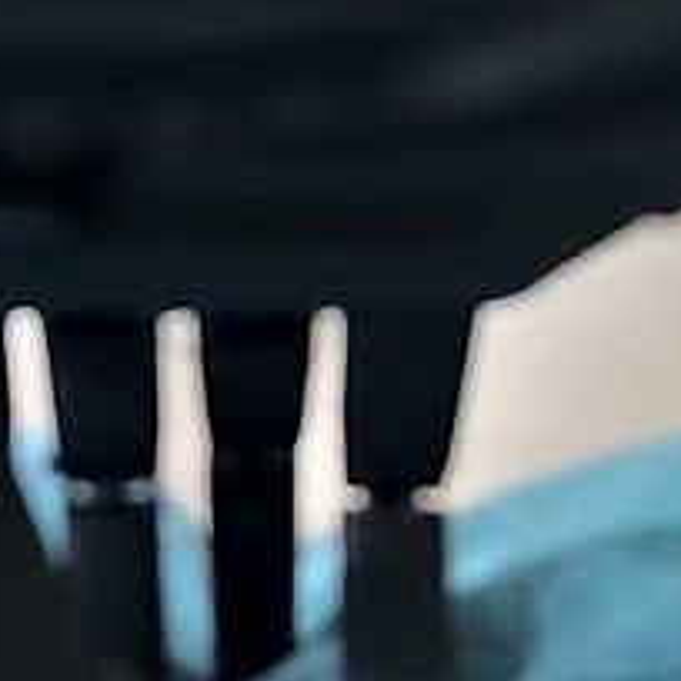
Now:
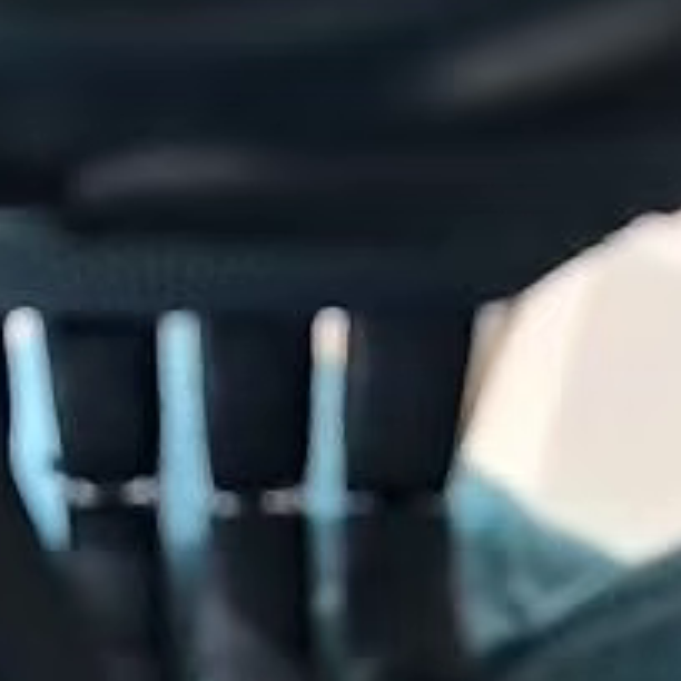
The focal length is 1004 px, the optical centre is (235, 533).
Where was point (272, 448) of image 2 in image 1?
moved
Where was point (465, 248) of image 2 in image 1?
on the gripper
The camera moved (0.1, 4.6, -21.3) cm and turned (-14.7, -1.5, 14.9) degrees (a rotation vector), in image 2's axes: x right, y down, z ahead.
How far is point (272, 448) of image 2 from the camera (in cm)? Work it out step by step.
Same point in image 1: it moved, so can't triangulate
Estimated depth ≈ 12.6 cm
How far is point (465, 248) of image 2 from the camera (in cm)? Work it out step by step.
Same point in image 1: it moves with the camera, so can't triangulate
Estimated depth ≈ 6.4 cm
